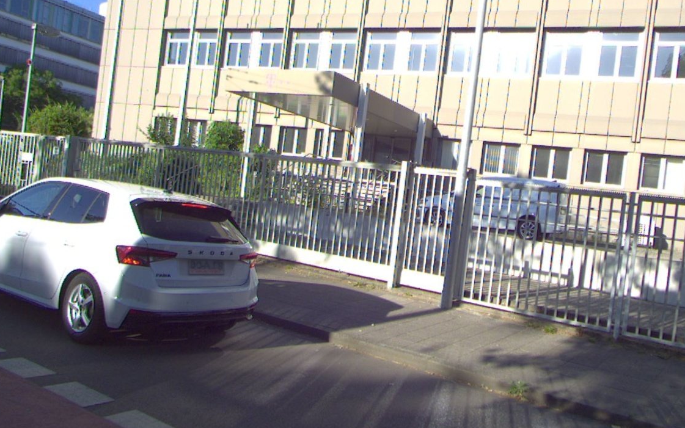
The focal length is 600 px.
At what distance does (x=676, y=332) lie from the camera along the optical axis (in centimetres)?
871

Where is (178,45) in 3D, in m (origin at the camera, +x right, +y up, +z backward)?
(-10.04, 10.04, -38.27)

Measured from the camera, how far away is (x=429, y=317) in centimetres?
825

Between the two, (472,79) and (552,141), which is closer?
(472,79)

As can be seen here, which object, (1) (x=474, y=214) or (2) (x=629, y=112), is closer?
(1) (x=474, y=214)

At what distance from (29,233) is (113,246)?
1.36 m

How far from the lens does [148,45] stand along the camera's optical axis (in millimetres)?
39018

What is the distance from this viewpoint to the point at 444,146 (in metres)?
29.9

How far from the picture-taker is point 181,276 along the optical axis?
5520 millimetres

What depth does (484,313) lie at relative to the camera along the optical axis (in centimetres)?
871

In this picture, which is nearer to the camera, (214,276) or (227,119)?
(214,276)

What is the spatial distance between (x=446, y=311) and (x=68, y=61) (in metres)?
85.9

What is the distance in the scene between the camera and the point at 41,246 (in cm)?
605

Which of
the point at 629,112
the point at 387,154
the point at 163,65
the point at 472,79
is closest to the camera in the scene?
the point at 472,79

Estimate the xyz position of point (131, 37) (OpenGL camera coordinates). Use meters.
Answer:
(-13.39, 10.87, -39.79)

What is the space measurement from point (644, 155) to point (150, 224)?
80.8ft

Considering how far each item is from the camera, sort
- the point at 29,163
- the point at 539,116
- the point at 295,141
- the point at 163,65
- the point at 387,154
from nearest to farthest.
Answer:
the point at 29,163, the point at 539,116, the point at 387,154, the point at 295,141, the point at 163,65

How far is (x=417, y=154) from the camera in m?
27.8

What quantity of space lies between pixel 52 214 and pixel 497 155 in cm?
2848

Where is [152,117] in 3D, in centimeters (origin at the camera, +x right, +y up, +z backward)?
(-1172, 578, -3868)

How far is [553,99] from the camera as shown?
88.0 ft

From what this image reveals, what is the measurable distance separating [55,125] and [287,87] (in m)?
9.08

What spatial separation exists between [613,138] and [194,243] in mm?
24069
